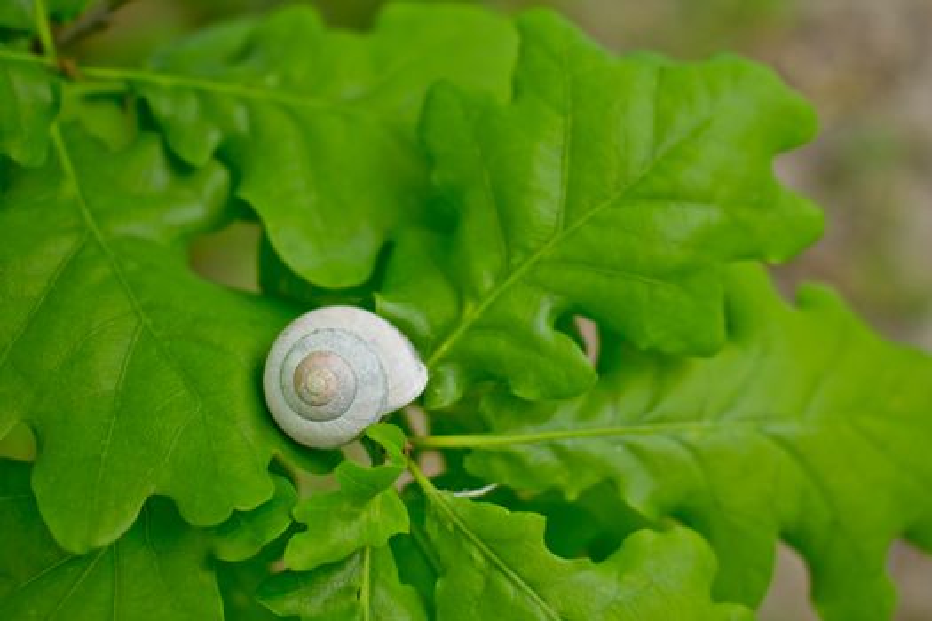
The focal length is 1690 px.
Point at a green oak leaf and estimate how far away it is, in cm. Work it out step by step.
Position in the image: (592, 212)
Opposite edges: (396, 322), (794, 94)
Size in the image = √((794 - 396)² + (322 - 94)²) = 459 px
Real size ≈ 5.7 cm
Distance from the camera = focal length · real size / size in the image = 1690 · 5.7 / 459 = 21.0 cm
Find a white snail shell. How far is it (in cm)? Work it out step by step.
Position in the image: (339, 375)
Opposite edges: (265, 398), (414, 350)
Size in the image = √((414 - 265)² + (398 - 350)²) = 157 px
Real size ≈ 1.9 cm
Distance from the camera = focal length · real size / size in the image = 1690 · 1.9 / 157 = 20.5 cm
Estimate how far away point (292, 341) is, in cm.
20.1
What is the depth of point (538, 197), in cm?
21.1
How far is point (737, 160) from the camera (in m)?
0.21
